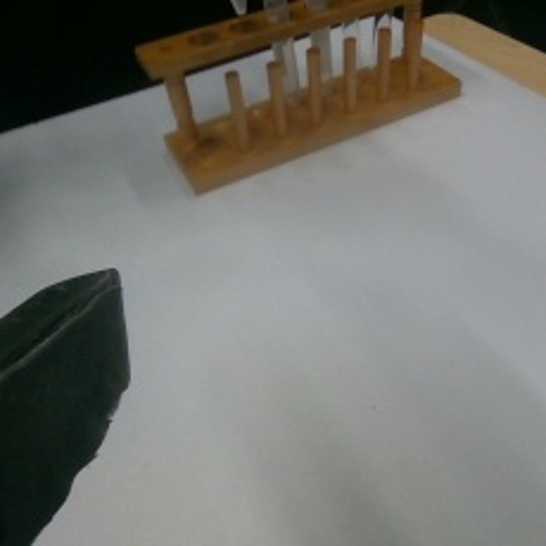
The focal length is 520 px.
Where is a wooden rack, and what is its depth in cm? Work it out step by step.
Position in the image: (226, 148)
Edge pixels: (177, 116), (420, 35)
Apparent size = sqrt((420 - 177)^2 + (116 - 35)^2) = 256 px
Physical size: about 20.6 cm
Depth = focal length * physical size / apparent size = 520 * 20.6 / 256 = 41.8 cm
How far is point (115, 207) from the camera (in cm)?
36.7
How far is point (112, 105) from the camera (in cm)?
46.6
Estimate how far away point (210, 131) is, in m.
0.40
